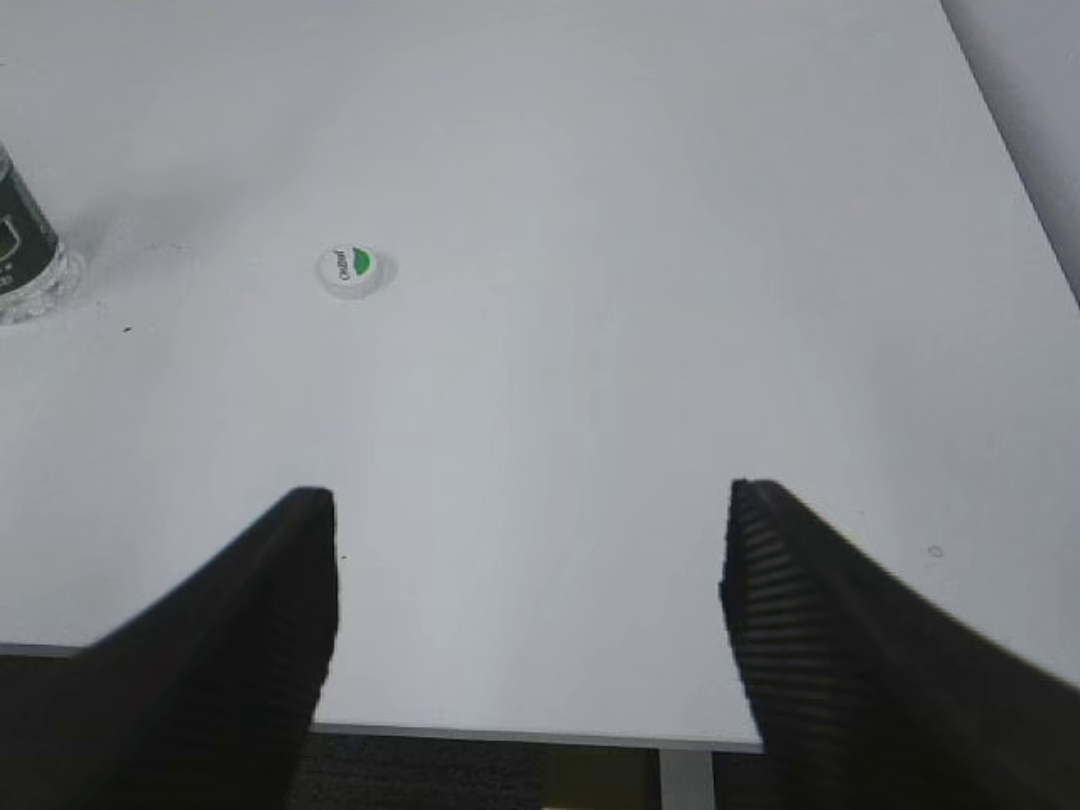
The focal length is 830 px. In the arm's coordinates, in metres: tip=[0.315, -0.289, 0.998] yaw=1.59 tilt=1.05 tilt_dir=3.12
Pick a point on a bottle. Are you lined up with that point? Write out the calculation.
Bottle: at (39, 270)
Going straight down, the gripper lands at: (491, 807)
Error right in the picture: about -0.229 m
Error up in the picture: about 0.240 m
Picture right, in the arm's axes = (cos(yaw), sin(yaw)) = (cos(1.59), sin(1.59)) = (-0.019, 1.000)
Picture up, in the arm's axes = (-sin(yaw), cos(yaw)) = (-1.000, -0.019)
Move = error right * picture right + error up * picture up = -0.229 * (-0.019, 1.000) + 0.240 * (-1.000, -0.019) = (-0.236, -0.234) m
New position = tip + move = (0.315, -0.289) + (-0.236, -0.234) = (0.079, -0.523) m
Distance to move = sqrt((-0.236)^2 + (-0.234)^2) = 0.332 m
Lined up (within 0.02 m)? 0.332 >= 0.02, so no
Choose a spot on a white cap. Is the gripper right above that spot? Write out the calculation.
White cap: at (350, 270)
Going straight down, the gripper lands at: (491, 807)
Error right in the picture: about -0.080 m
Error up in the picture: about 0.257 m
Picture right, in the arm's axes = (cos(yaw), sin(yaw)) = (cos(1.59), sin(1.59)) = (-0.019, 1.000)
Picture up, in the arm's axes = (-sin(yaw), cos(yaw)) = (-1.000, -0.019)
Move = error right * picture right + error up * picture up = -0.080 * (-0.019, 1.000) + 0.257 * (-1.000, -0.019) = (-0.255, -0.085) m
New position = tip + move = (0.315, -0.289) + (-0.255, -0.085) = (0.060, -0.374) m
Distance to move = sqrt((-0.255)^2 + (-0.085)^2) = 0.269 m
Lined up (within 0.02 m)? 0.269 >= 0.02, so no
